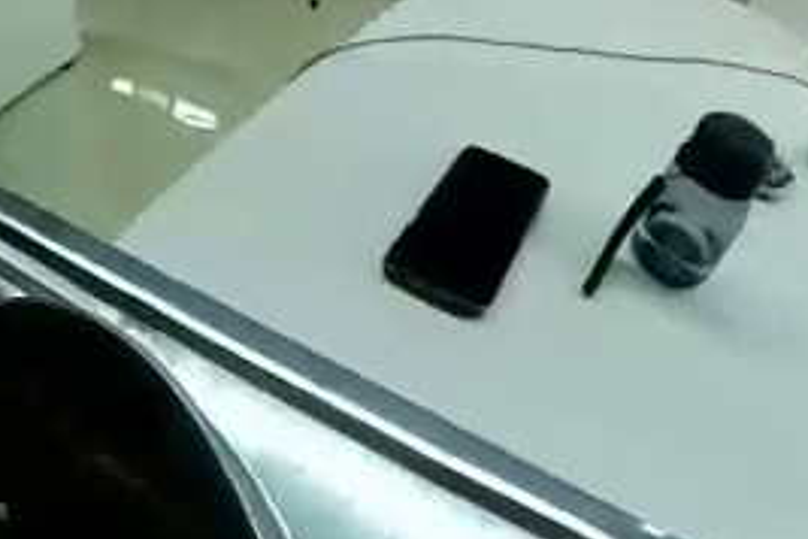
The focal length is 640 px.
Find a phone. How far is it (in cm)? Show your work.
Location: (455, 249)
Edges: (423, 207), (515, 254)
Span in the image = √((515 − 423)² + (254 − 207)²) = 103 px
Actual span ≈ 7.3 cm
Distance from the camera = focal length × actual span ÷ span in the image = 640 × 7.3 ÷ 103 = 45.4 cm
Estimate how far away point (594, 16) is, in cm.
72.8
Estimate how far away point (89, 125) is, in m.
1.729
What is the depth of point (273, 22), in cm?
213.5
